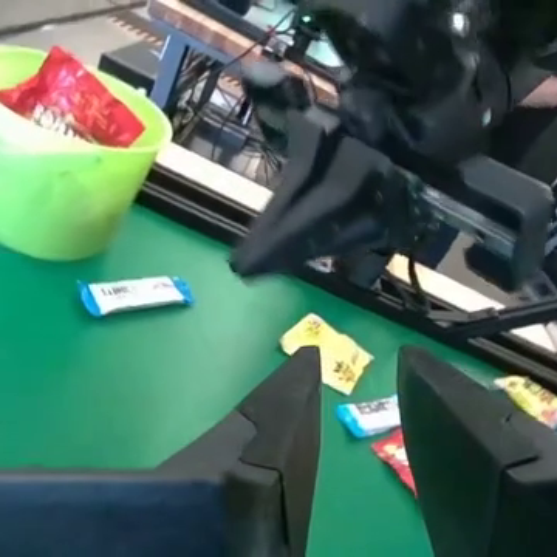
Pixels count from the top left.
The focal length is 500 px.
> relative position of the red packet at (x=389, y=447) wrt fingertips in gripper coords
I need it in inches.
1.8 to the right, then 8.4 down, then 9.6 forward
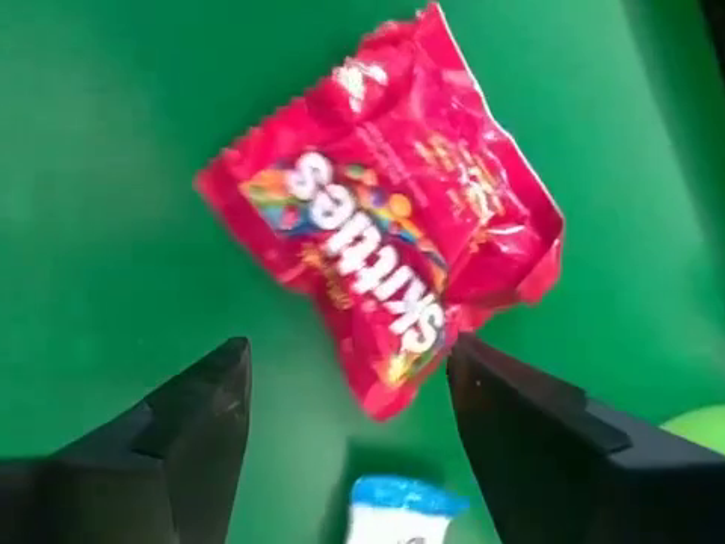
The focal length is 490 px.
> relative position of the red candy packet at (x=379, y=195) wrt fingertips in gripper coords
I need it in inches.
0.2 to the right, then 1.3 up, then 0.7 forward
